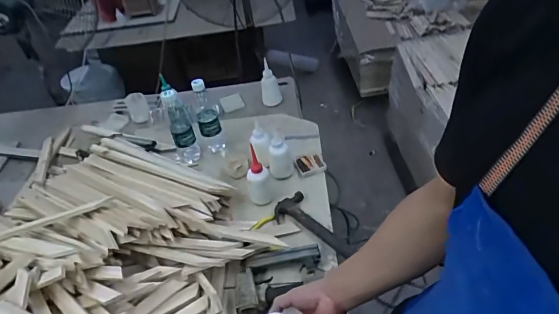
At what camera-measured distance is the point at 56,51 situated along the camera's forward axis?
2123 mm

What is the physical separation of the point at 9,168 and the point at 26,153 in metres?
0.072

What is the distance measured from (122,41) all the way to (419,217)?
2114 mm

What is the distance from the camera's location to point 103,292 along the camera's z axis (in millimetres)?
716

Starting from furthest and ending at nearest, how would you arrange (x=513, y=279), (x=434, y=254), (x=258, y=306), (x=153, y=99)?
(x=153, y=99), (x=258, y=306), (x=434, y=254), (x=513, y=279)

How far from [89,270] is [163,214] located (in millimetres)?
176

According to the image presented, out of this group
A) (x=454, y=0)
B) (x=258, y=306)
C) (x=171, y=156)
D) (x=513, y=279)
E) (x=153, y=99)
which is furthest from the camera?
(x=454, y=0)

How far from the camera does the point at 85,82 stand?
95.19 inches

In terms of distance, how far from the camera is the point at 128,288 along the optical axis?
0.756m

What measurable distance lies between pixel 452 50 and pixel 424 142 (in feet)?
1.382

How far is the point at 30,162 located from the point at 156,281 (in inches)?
29.98

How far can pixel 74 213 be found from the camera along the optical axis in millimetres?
860

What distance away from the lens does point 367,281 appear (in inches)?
22.83

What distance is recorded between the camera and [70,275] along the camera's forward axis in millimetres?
729

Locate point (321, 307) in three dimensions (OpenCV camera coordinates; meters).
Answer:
(0.067, 0.239, 0.622)

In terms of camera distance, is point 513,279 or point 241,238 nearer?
point 513,279

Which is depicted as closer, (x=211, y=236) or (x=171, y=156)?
(x=211, y=236)

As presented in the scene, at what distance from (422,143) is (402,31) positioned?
0.688m

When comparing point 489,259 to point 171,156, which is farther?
point 171,156

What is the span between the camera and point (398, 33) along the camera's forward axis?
2.094 meters

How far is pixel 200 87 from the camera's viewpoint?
103.6cm

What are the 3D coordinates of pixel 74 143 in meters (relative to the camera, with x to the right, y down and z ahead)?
(-0.657, -0.043, 1.256)

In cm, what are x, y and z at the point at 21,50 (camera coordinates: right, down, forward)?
(-99.0, -40.9, 150.3)
